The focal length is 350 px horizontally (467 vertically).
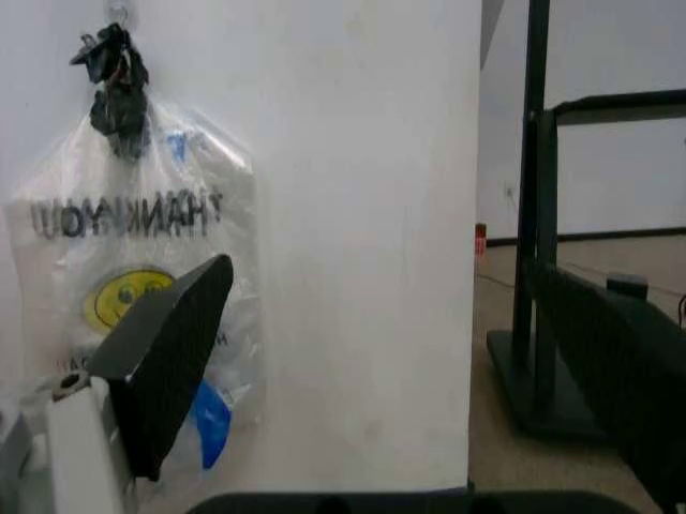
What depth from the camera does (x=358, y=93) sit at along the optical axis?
0.511 metres

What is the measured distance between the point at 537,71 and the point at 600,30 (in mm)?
2172

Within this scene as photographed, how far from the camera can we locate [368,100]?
1.687ft

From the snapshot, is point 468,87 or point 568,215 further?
point 568,215

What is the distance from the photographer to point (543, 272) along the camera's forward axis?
10.6cm

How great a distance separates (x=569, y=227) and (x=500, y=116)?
0.877 metres

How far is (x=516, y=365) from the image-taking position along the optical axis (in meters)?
0.941

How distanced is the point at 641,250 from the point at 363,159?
287.9cm

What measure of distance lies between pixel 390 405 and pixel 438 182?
283mm

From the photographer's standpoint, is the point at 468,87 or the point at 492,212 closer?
the point at 468,87

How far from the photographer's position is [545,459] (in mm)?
745

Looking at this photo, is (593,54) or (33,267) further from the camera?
(593,54)

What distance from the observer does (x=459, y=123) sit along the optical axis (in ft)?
1.764

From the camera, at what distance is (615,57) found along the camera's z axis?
249.2 cm

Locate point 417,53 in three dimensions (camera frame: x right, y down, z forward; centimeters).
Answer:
(11.6, -22.9, 51.6)

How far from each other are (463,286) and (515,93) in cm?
262.6

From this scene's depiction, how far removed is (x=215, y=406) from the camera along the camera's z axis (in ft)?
1.580

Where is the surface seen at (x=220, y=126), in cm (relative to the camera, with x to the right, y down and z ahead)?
(-16.9, -13.9, 49.0)

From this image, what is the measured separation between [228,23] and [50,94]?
0.244 meters

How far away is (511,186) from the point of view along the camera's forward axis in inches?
109.30

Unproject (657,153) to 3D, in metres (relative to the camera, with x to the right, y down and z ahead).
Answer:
(2.567, -0.633, 2.774)
